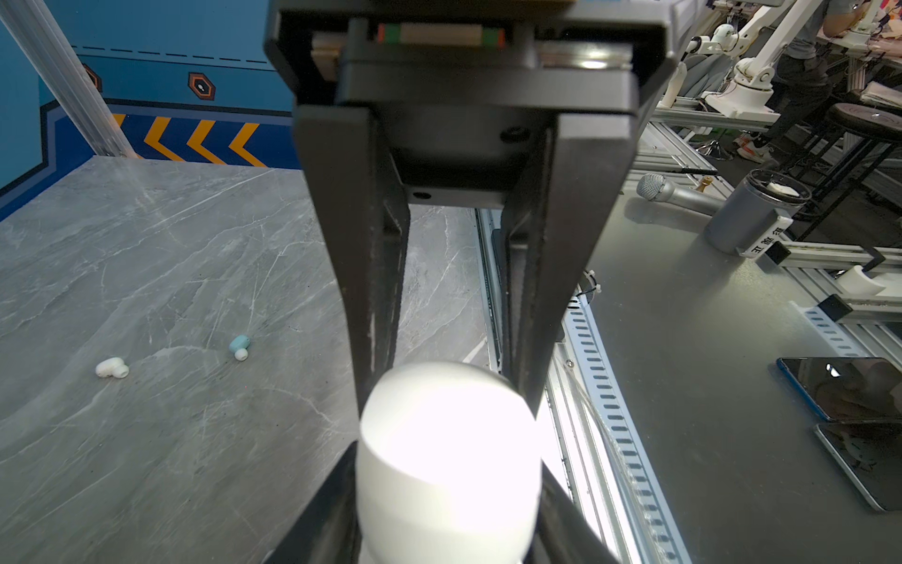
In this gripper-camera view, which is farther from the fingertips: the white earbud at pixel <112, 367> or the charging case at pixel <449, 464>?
the white earbud

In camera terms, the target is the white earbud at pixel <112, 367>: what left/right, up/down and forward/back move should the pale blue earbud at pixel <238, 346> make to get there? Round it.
left by 11 centimeters, down by 2 centimeters and back by 2 centimeters

